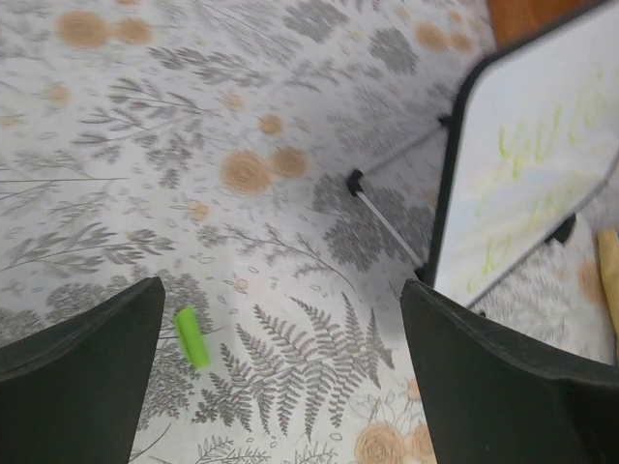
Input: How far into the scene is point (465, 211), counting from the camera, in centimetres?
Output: Its depth is about 23.9 centimetres.
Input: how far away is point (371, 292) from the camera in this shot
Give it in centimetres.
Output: 34.3 centimetres from the camera.
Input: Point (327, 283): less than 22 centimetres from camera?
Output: no
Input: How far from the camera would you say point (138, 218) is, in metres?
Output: 0.301 metres from the camera.
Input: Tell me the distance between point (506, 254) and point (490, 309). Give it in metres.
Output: Just about 0.068 metres.
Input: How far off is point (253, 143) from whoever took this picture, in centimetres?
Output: Its depth is about 35.4 centimetres.
